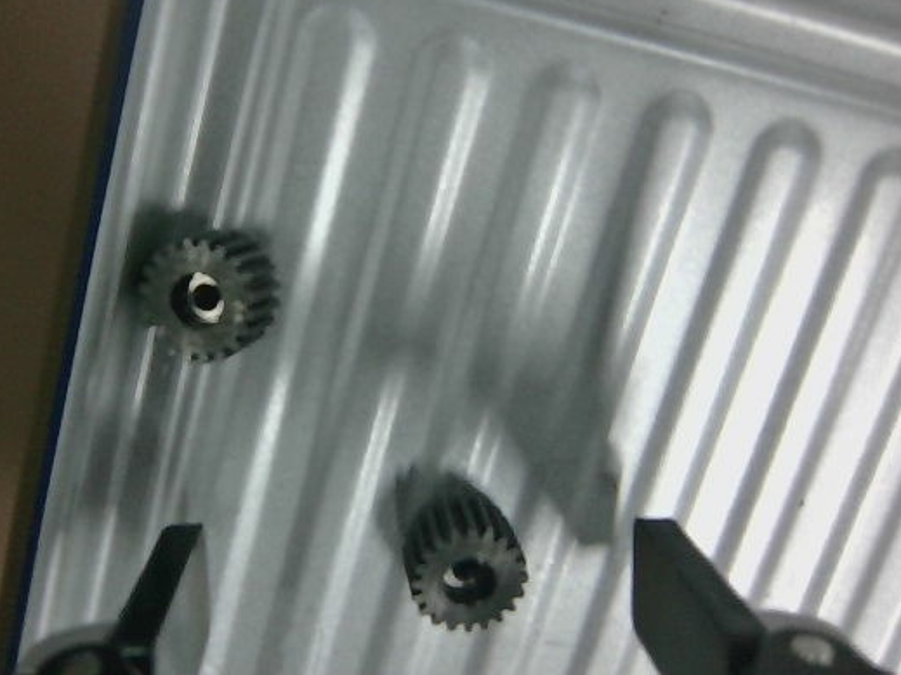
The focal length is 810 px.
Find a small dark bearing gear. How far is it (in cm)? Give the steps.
Pixel: (207, 288)
Endpoints: (151, 324), (271, 264)
Size in pixels = sqrt((271 - 151)^2 + (324 - 264)^2) = 134 px
Physical size: about 2.2 cm
Depth = focal length * physical size / size in pixels = 810 * 2.2 / 134 = 13.3 cm
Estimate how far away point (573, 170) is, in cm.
14.1
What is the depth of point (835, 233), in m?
0.143
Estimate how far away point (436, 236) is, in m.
0.143
